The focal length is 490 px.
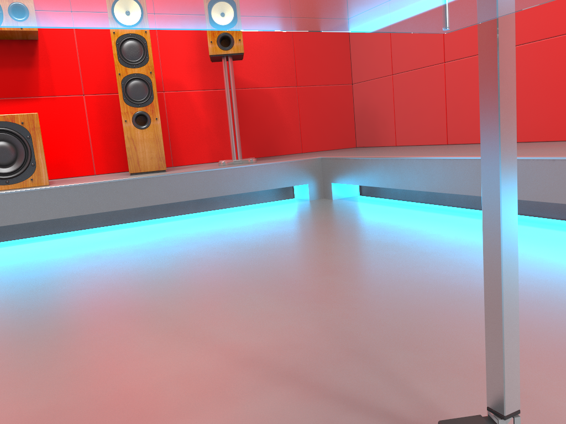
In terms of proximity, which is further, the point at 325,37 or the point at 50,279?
the point at 325,37

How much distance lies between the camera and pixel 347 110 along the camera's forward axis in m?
3.90

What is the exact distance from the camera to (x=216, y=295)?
1.27 metres

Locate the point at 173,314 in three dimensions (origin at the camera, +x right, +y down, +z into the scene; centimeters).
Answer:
(-26, 24, 116)

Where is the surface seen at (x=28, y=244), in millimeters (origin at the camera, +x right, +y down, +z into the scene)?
(-1175, 152, 2264)

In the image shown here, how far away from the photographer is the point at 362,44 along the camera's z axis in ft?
12.1

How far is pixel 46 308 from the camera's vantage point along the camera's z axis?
129cm

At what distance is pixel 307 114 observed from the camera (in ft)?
12.3

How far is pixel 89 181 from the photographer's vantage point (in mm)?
2467

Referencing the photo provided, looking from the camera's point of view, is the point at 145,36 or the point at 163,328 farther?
the point at 145,36

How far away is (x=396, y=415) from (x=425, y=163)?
5.26 ft

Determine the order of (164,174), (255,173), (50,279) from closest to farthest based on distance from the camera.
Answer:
(50,279)
(164,174)
(255,173)

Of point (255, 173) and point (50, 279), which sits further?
point (255, 173)

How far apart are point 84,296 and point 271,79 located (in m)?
2.56

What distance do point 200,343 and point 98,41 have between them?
2651mm

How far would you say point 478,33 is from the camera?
487mm

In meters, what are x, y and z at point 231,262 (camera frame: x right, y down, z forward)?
(-0.17, 0.17, 1.61)

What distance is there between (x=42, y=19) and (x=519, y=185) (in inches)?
68.1

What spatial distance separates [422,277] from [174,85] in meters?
2.50

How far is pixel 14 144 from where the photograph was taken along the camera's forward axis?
7.83 feet

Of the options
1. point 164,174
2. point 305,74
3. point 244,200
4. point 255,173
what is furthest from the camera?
point 305,74

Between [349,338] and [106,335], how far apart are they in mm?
527

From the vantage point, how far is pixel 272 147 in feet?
11.9
